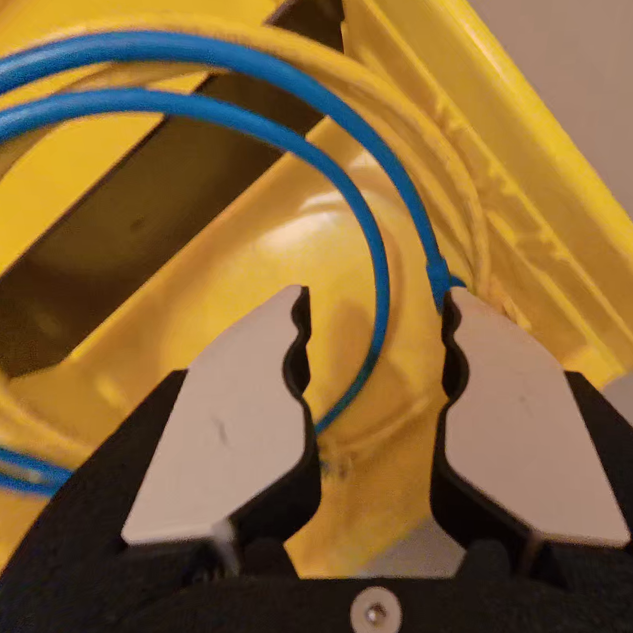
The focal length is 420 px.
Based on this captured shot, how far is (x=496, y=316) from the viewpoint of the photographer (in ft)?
0.34

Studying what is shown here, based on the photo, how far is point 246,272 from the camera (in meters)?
0.20

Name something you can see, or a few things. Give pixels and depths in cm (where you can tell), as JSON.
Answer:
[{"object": "dark divider", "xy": [148, 204], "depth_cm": 15.6}, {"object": "coiled blue cord", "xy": [137, 47]}, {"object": "coiled yellow cord", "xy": [399, 95]}, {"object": "yellow bin", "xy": [501, 95], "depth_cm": 8.9}]

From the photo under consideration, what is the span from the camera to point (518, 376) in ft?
0.28

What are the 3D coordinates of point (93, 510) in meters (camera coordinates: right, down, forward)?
(-0.033, 0.030, 0.069)

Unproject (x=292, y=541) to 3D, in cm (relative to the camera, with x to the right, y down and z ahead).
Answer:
(-0.8, 9.8, 18.4)

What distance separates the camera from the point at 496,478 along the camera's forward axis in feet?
0.21

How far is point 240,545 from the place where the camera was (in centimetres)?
6.6

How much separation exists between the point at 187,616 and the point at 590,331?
136mm

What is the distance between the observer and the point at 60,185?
21.6cm

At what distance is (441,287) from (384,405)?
77mm

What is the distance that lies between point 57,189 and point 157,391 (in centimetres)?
16.7

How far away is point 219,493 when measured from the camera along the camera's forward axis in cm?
6.9

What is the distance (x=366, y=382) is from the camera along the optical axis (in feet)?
0.61
